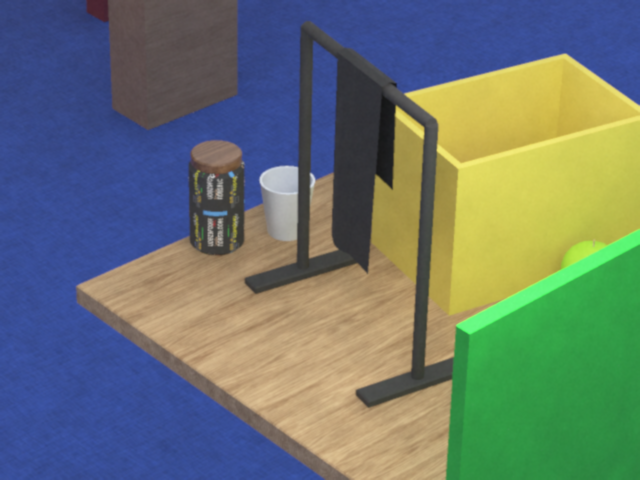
Identify whichever of the spot at (217, 118) and the cup seen at (282, 201) lies farther from the camera.
A: the spot at (217, 118) B: the cup seen at (282, 201)
A

nearer the camera? the spot at (527, 48) or the spot at (305, 62)
A: the spot at (305, 62) B: the spot at (527, 48)
A

What's the distance between the jar seen at (216, 197) and the cup seen at (282, 201)? A rough figure will do.
0.1 metres

Distance of the jar seen at (216, 197) from camera < 2 metres?
A: Yes B: No
B

